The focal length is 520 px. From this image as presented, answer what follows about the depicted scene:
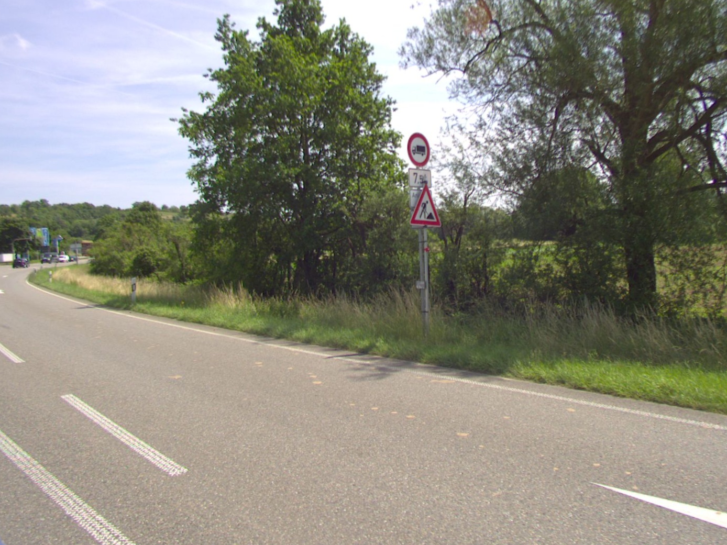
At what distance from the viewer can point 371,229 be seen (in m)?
21.5

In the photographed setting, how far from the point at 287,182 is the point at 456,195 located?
6.26 metres

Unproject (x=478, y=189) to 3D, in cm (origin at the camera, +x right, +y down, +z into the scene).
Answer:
(328, -231, 1472)

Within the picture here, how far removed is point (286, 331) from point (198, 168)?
54.9ft

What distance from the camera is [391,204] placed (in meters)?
18.0

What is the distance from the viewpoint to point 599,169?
49.5 feet

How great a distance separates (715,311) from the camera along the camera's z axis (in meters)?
12.1

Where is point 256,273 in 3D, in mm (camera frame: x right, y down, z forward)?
(-5074, 10, 24987)

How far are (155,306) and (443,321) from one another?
1270 centimetres

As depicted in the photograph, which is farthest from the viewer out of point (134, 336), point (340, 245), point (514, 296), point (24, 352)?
point (340, 245)

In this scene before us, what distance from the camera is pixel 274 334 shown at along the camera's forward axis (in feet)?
35.0

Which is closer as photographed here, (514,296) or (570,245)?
(570,245)

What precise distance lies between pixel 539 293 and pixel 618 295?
3.39 metres

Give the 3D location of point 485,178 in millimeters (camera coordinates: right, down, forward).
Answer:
(3844, -2884, 16286)

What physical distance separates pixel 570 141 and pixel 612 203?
6.80 ft

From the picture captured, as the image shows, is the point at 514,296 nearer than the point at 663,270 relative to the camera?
No

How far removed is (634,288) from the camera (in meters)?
14.6

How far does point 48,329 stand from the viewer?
1267cm

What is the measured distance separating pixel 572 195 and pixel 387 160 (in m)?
12.3

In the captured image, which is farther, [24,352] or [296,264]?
[296,264]

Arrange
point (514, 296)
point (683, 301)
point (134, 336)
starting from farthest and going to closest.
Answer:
point (514, 296), point (683, 301), point (134, 336)

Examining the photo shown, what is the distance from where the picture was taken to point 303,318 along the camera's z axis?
13708 millimetres

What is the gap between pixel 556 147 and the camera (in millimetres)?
13581
